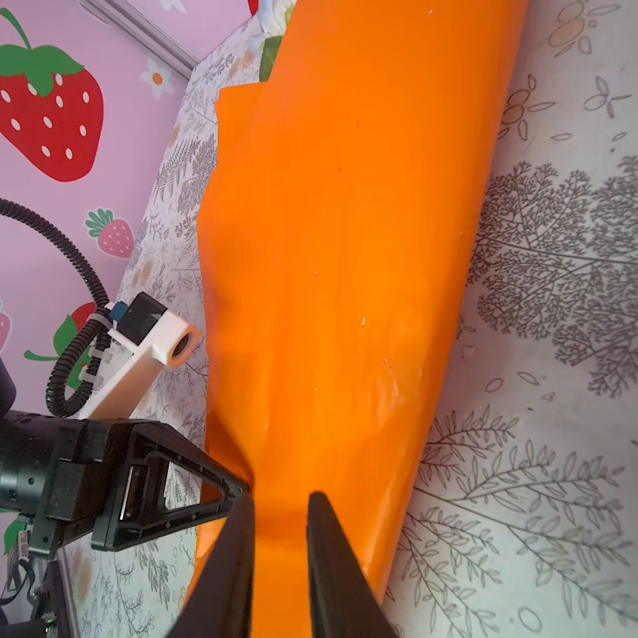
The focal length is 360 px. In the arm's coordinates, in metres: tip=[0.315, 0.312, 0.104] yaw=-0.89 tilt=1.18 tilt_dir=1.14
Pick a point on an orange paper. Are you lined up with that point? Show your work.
Orange paper: pixel (356, 249)
Where the gripper would land, going straight down: (437, 518)
Gap right in the picture ≈ 0.005 m (measured in the arm's xy plane; from this camera angle, the point appears left of the landing spot)
Gap up in the picture ≈ 0.104 m
Picture right, in the arm's axes = (cos(yaw), sin(yaw)) = (cos(-0.89), sin(-0.89)) = (0.629, -0.777)
Picture up, in the arm's axes = (-sin(yaw), cos(yaw)) = (0.777, 0.629)
Move = gap right × picture right + gap up × picture up = 0.005 × (0.629, -0.777) + 0.104 × (0.777, 0.629) = (0.084, 0.062) m
Goal = tip + move = (0.315, 0.312) + (0.084, 0.062) = (0.399, 0.374) m
Length of the move = √(0.084² + 0.062²) = 0.104 m
Lined up (within 0.02 m)? 0.104 ≥ 0.02, so no
